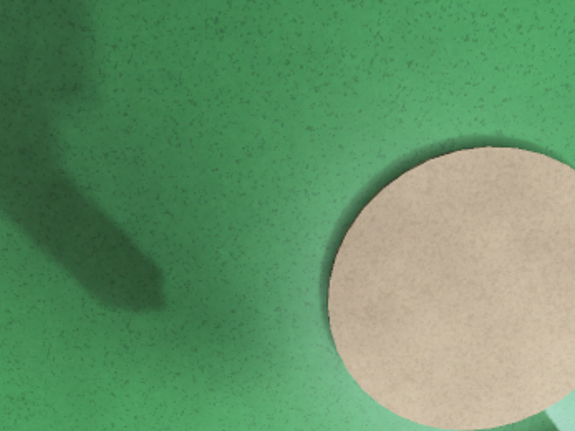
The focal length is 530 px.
distance from camera to the coaster at column 478, row 287? Tell me briefly.
Maybe 162 mm.

What's the depth to point column 368, row 242? Answer in a sentence.
It's roughly 160 mm from the lens.

What distance separates point column 110, row 378 from the camera? Tell me briefly.
Estimated at 172 mm.

Report the depth value at point column 564, row 314. Answer in a sentence.
Its depth is about 163 mm.

the depth at point column 335, row 138? Tell me briefly.
159 mm, roughly.

At what distance from the camera does point column 479, row 25 appear? Tell me briefly.
Somewhere near 154 mm.

Estimate the distance that separates point column 294, row 229 and the coaster at column 478, row 287. Answer in a sentence.
I'd say 59 mm.

Distance of point column 294, row 229 from the lens? Answer in a sentence.
The camera is 163 mm from point column 294, row 229.

